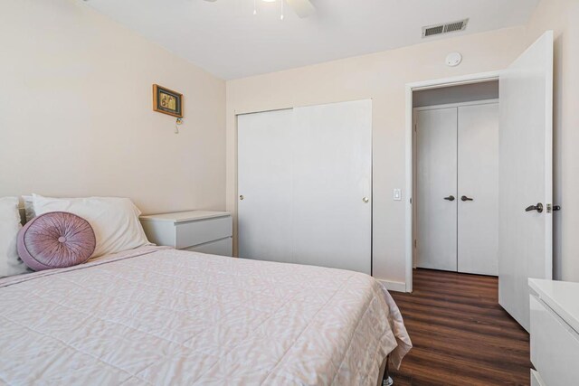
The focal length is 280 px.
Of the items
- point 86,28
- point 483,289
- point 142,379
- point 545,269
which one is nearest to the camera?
point 142,379

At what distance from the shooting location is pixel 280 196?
11.2ft

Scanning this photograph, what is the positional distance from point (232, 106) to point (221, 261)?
2.55 meters

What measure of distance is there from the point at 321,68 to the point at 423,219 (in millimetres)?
2440

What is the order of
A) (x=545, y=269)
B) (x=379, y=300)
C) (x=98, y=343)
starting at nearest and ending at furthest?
1. (x=98, y=343)
2. (x=379, y=300)
3. (x=545, y=269)

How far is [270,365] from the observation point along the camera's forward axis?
677 millimetres

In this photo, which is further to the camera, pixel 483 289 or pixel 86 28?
pixel 483 289

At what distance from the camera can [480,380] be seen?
1.51 m

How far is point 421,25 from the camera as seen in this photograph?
240cm

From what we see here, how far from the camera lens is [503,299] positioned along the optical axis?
2391 mm

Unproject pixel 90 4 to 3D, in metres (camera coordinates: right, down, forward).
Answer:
(-1.50, -1.43, 2.11)

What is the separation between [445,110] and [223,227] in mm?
3237

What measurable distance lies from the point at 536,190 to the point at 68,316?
2.61 meters

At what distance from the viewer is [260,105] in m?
3.46

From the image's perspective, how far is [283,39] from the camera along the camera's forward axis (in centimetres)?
263

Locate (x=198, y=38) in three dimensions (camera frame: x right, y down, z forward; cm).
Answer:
(-85, -145, 260)

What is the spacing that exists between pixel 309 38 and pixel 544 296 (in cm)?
253

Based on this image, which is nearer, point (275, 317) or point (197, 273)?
point (275, 317)

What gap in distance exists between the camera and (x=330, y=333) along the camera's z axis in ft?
2.77

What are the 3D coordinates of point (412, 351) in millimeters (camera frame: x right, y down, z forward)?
(791, 1014, 1784)

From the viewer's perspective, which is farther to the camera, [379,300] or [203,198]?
[203,198]

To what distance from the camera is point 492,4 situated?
2111 mm

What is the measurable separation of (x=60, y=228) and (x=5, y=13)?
1.39m
